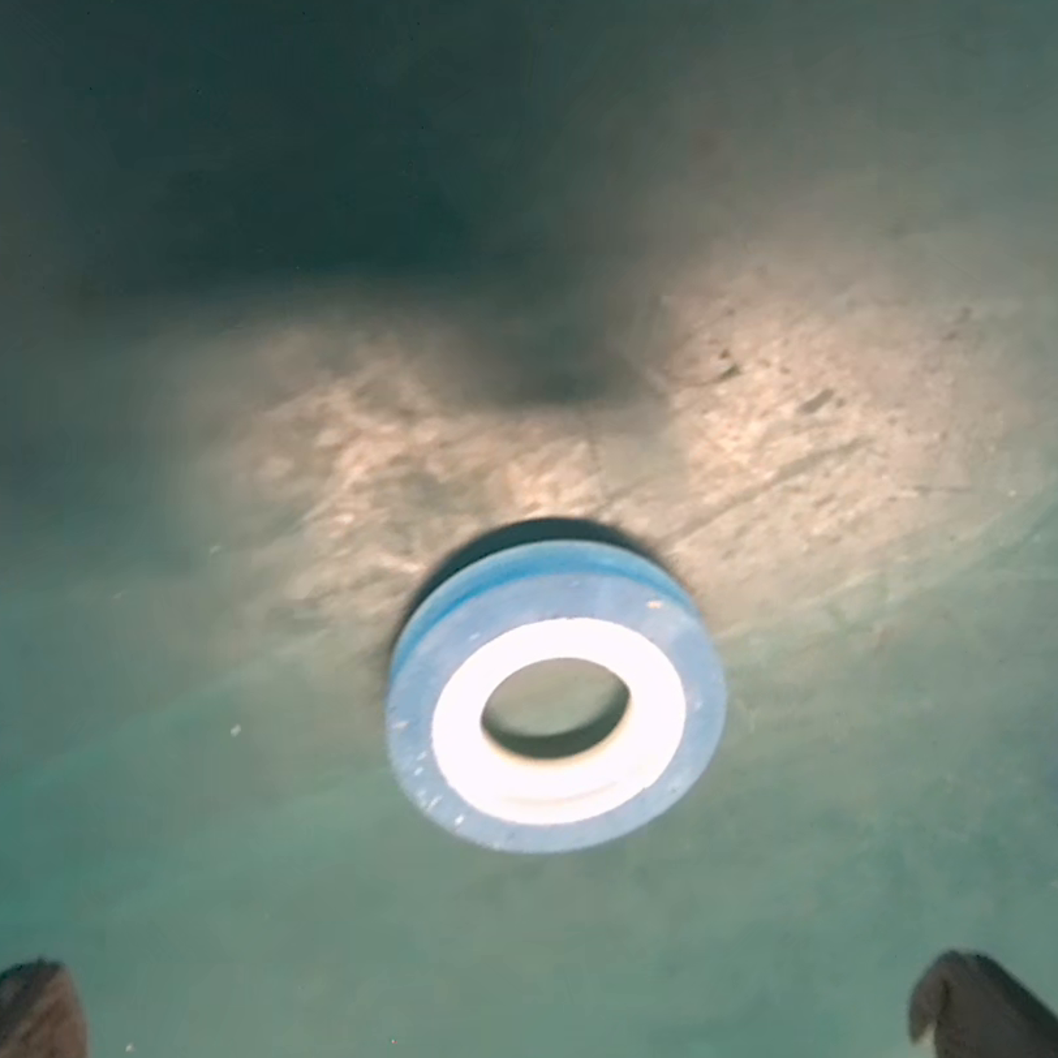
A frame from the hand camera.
The real width of the blue tape roll is roughly 55 millimeters.
Relative to the camera, the blue tape roll sits at a depth of 131 millimeters.
